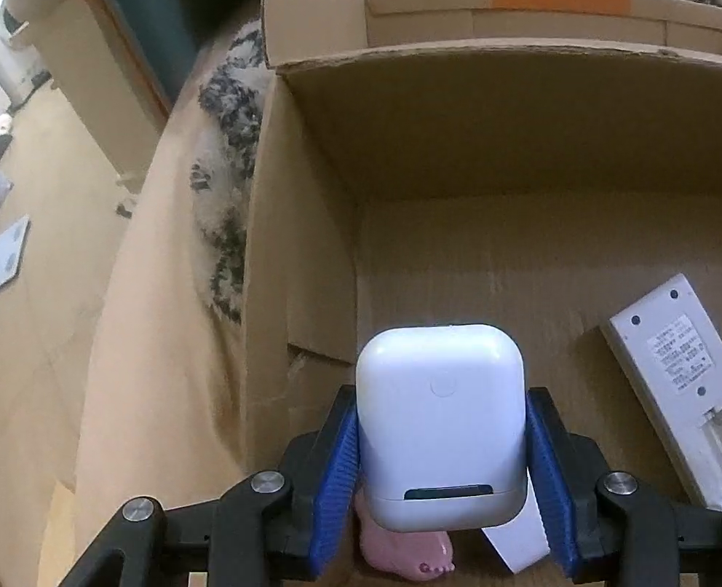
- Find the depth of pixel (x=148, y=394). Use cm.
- 24.6 centimeters.
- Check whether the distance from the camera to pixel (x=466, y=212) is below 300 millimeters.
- Yep.
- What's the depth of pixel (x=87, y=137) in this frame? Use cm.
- 134.7 centimeters.
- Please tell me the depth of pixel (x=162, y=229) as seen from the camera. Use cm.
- 31.5 centimeters.
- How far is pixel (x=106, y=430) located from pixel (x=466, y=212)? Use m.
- 0.251 meters.
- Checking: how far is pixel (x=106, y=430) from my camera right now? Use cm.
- 24.4 centimeters.
